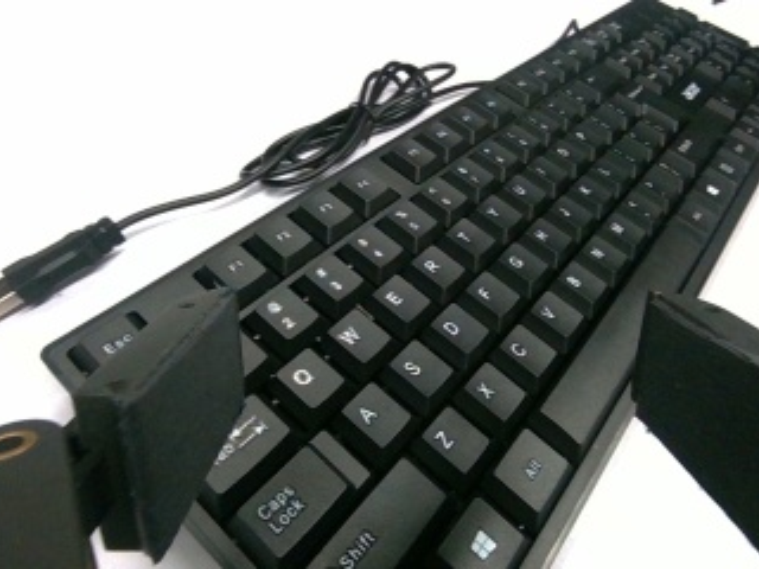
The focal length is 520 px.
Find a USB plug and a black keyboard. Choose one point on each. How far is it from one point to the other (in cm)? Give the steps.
USB plug: at (62, 261), depth: about 15.7 cm
Black keyboard: at (444, 280), depth: about 16.4 cm
Difference in the image plane: about 11.8 cm
Depth difference = 16.4 - 15.7 = 0.7 cm
Total distance = sqrt(difference in the image plane^2 + depth difference^2) = sqrt(11.8^2 + 0.7^2) = 11.8 cm
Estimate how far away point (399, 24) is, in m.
0.32
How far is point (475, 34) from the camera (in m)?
0.32
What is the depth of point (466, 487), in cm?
12.8
